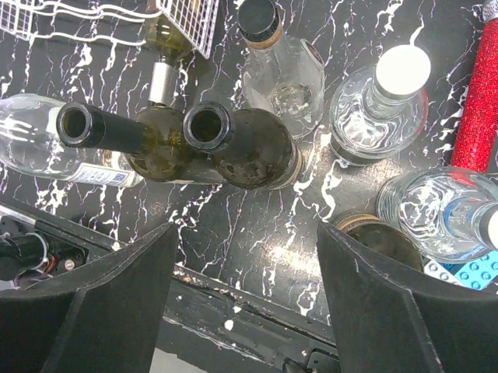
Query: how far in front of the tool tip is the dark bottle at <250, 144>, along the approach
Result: roughly 8.1cm
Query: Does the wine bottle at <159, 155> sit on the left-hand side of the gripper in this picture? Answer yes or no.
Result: yes
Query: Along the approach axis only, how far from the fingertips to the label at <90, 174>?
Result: roughly 17.2cm
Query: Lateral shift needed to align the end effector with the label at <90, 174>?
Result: 19.3cm left
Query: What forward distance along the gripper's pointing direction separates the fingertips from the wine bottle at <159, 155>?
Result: roughly 11.8cm
